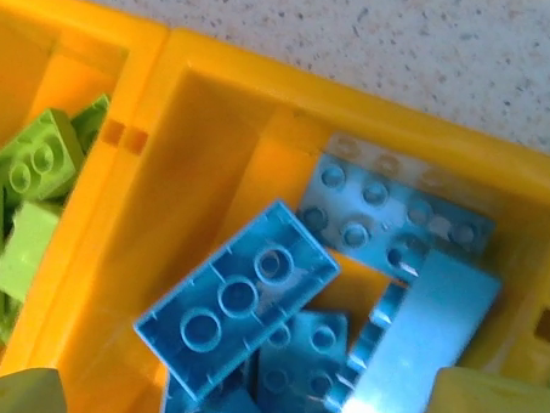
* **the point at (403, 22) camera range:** 198mm
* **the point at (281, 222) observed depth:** 161mm
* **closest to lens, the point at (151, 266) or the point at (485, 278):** the point at (485, 278)
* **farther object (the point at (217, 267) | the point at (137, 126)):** the point at (217, 267)
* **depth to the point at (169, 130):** 136mm
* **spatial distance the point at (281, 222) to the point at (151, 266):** 46mm
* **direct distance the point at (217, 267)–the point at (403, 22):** 126mm
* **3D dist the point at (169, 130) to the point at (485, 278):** 94mm
